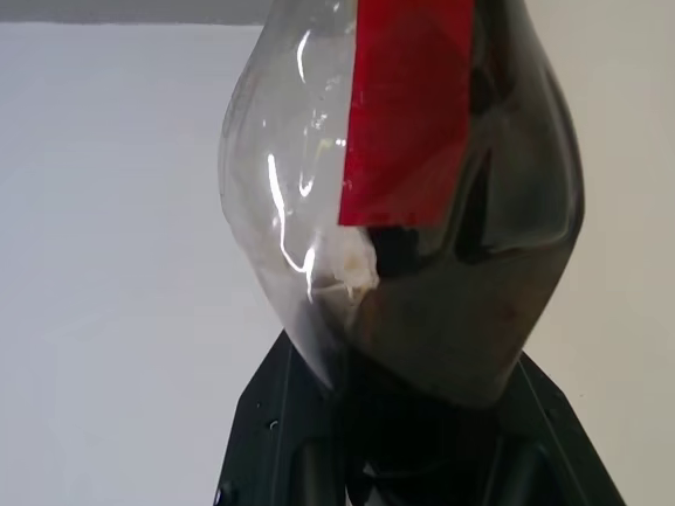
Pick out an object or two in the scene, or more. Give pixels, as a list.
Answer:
- red label (408, 94)

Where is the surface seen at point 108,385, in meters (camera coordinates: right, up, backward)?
(-0.192, -0.111, -0.392)

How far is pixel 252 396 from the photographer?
0.226 ft

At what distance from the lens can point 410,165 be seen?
7.2cm

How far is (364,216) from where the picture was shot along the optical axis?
0.240ft

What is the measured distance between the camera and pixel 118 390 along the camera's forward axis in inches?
15.42

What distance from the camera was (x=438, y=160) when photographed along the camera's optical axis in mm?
72

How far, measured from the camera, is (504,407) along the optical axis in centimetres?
6.9

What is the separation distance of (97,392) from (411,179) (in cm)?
40.3

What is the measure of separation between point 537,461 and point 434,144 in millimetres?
48

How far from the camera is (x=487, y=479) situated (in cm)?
6.6

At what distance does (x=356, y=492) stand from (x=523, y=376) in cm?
3.2

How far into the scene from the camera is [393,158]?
7.2 cm

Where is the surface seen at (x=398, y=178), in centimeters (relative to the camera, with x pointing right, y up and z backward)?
(1.0, 1.2, -7.2)
